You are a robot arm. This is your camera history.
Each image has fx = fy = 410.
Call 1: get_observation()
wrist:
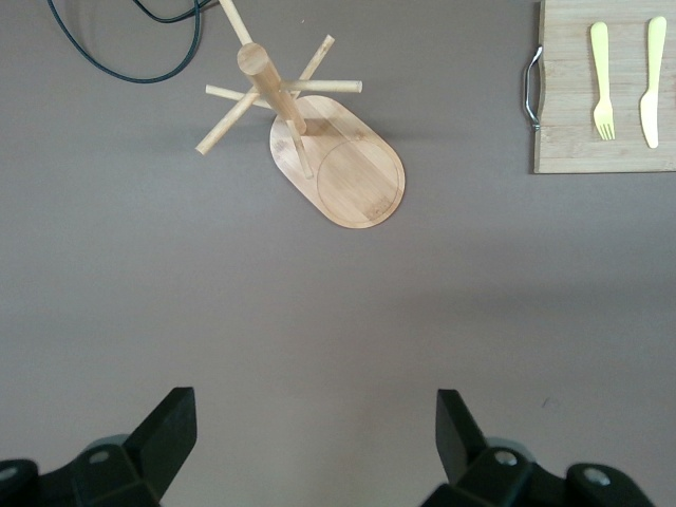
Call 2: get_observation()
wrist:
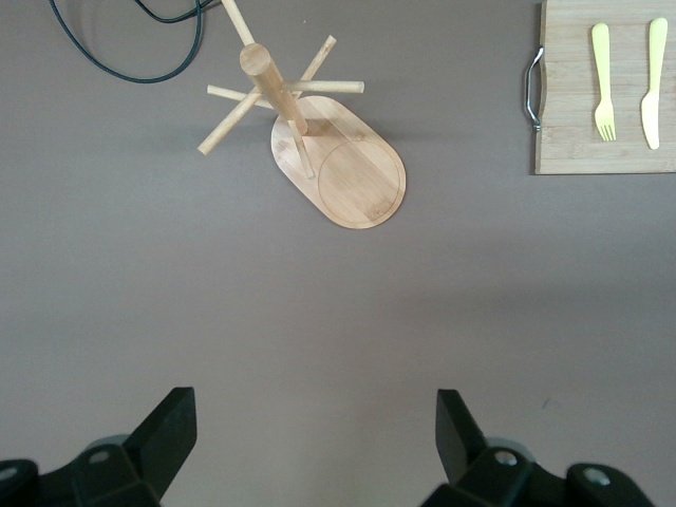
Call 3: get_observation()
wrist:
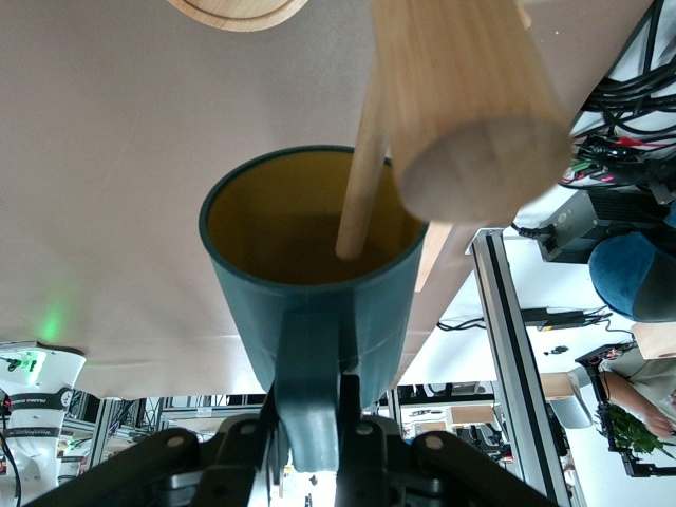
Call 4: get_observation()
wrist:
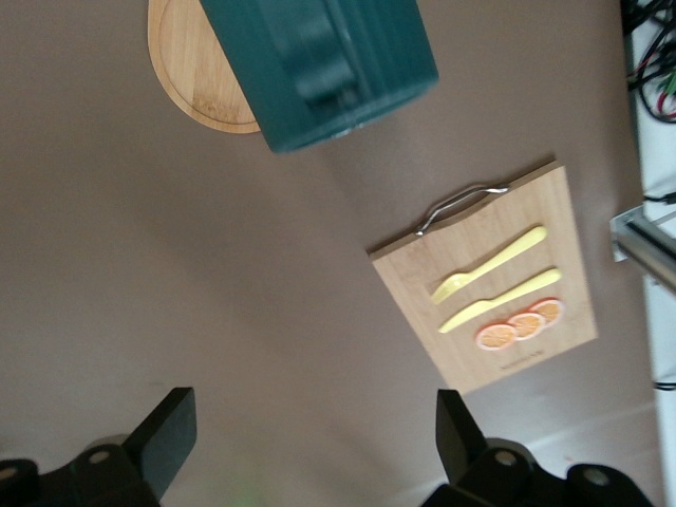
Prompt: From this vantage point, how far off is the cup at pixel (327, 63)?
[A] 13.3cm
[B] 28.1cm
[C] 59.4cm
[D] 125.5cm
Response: A

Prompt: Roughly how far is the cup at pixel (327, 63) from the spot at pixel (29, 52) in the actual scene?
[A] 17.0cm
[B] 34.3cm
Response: B

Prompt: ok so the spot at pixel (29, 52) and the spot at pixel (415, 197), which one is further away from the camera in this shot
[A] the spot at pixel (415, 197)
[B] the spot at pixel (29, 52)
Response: A

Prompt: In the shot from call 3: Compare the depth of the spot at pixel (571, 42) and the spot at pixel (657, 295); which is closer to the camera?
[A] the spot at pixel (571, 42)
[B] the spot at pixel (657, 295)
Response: A

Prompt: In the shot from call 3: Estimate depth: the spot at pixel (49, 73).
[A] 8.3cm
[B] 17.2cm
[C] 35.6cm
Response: C

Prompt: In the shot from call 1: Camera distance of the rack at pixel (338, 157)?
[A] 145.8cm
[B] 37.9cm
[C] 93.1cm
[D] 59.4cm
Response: D

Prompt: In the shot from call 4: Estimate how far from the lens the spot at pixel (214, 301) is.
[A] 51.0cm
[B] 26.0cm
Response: A

